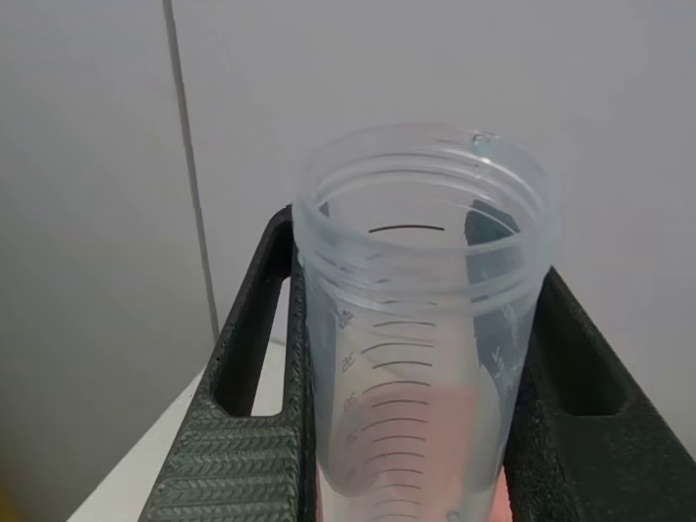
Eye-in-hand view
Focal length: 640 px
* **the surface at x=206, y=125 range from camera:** 32.6cm
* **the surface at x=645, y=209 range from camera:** 26.4cm
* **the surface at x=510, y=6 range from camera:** 23.9cm
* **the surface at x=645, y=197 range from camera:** 26.1cm
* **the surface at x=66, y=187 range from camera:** 39.6cm
